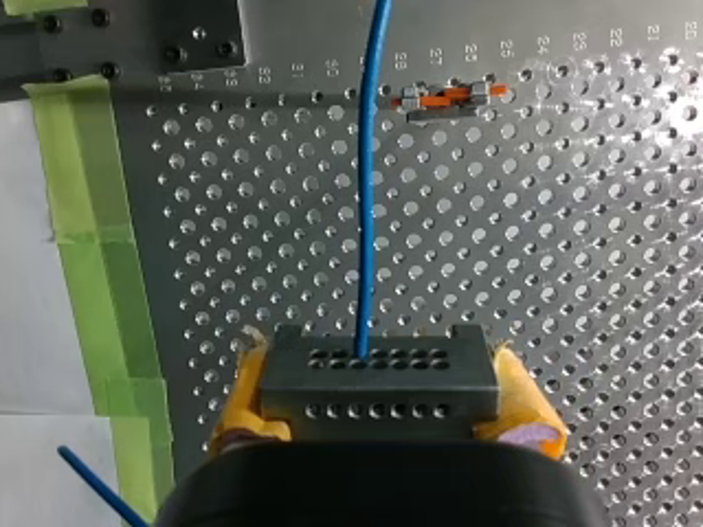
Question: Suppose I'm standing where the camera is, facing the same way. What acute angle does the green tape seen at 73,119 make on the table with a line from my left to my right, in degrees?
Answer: 84

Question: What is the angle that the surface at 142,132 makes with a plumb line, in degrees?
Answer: 90

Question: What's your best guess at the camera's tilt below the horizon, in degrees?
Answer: 76

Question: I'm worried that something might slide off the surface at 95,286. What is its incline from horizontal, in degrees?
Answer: 0

